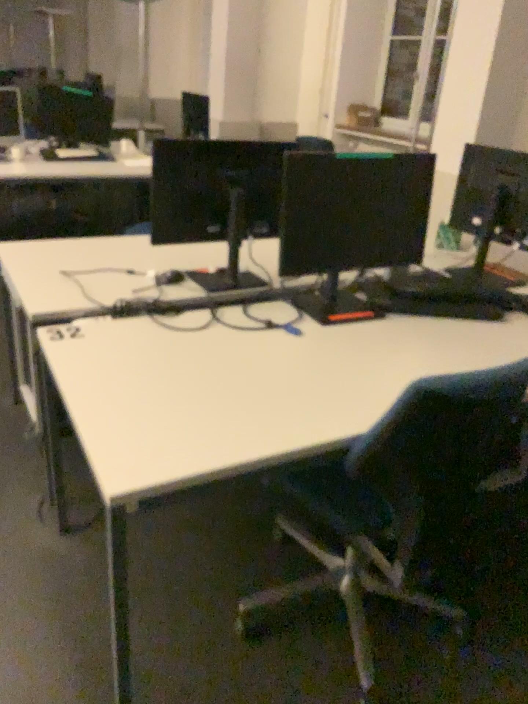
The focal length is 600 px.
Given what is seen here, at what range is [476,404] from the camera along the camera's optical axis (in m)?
1.21

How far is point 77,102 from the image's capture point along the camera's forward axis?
14.3 ft

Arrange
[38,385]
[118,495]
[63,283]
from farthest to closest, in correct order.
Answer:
1. [63,283]
2. [38,385]
3. [118,495]

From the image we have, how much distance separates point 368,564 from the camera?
5.89 ft

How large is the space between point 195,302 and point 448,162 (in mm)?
2266

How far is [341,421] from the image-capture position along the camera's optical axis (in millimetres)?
1366

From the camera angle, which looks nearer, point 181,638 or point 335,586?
point 181,638

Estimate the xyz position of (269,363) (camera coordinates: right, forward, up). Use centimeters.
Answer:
(2, 162, -5)

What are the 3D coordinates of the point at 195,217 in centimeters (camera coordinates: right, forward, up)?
(-23, 205, 44)

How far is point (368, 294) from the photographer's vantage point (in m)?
2.13

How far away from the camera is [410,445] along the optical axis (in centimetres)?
125

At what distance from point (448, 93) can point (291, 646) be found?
10.1ft

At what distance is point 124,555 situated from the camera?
1856mm

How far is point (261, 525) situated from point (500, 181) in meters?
1.61

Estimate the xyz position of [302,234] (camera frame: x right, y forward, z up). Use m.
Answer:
(0.12, 1.80, 0.34)

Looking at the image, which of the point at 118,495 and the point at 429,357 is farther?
the point at 429,357

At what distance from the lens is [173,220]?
2047mm

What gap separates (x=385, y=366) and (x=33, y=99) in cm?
372

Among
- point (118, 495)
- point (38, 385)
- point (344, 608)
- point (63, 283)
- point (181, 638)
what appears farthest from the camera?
point (63, 283)

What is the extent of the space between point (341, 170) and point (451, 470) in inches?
36.7

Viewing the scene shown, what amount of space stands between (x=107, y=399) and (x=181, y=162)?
0.95 metres

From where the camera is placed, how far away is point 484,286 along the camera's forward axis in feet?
7.18

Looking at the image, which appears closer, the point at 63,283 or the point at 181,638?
the point at 181,638
